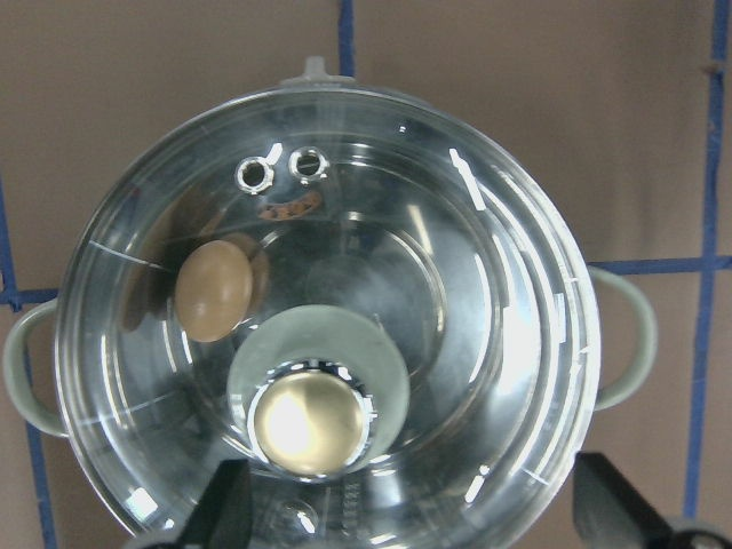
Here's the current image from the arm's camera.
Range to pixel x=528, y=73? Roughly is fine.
Depth: 0.34 meters.
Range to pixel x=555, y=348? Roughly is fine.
Depth: 0.25 meters.
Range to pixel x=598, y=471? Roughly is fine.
Depth: 0.13 meters.
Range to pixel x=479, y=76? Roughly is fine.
Depth: 0.34 meters.
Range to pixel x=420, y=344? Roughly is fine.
Depth: 0.33 meters.
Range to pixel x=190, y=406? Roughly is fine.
Depth: 0.30 meters.
